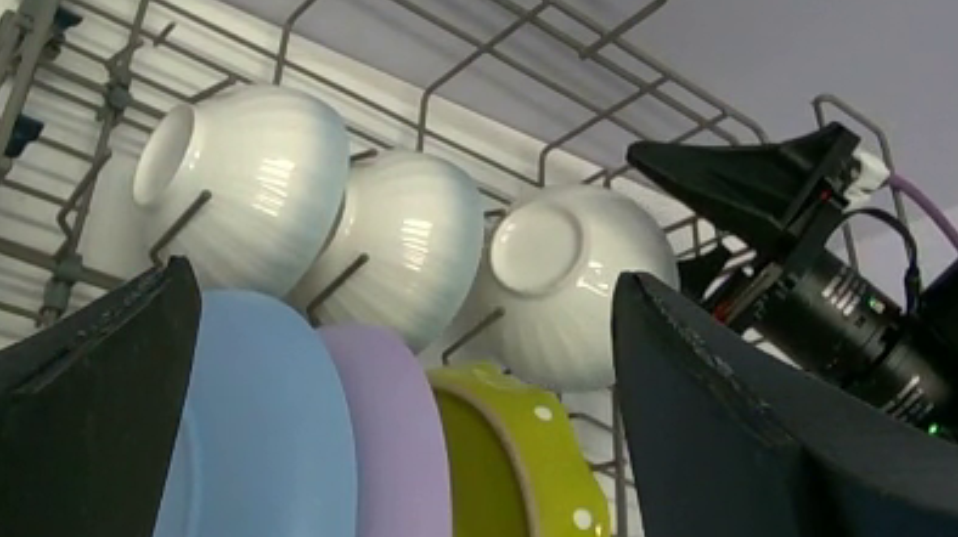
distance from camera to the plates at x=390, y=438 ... 289 millimetres.
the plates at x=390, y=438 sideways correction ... Left by 9 millimetres.
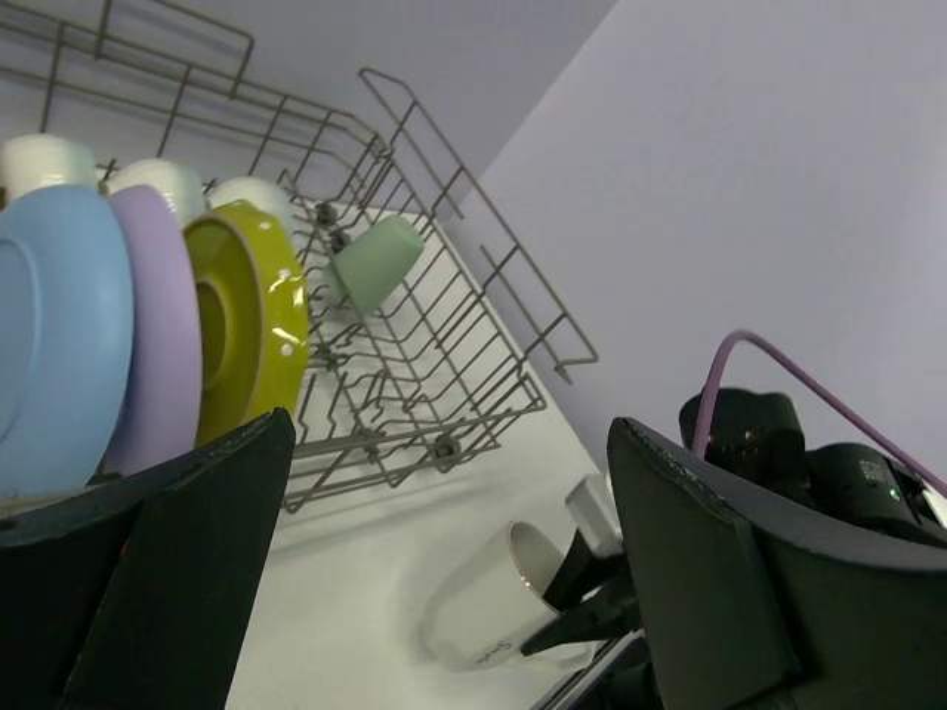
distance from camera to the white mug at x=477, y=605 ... 449 millimetres.
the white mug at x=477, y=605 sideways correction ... Right by 10 millimetres.
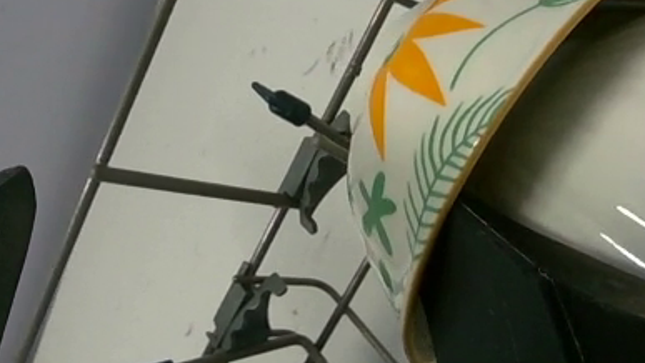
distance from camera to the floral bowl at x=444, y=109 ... 113 millimetres.
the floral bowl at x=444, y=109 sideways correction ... Right by 40 millimetres.
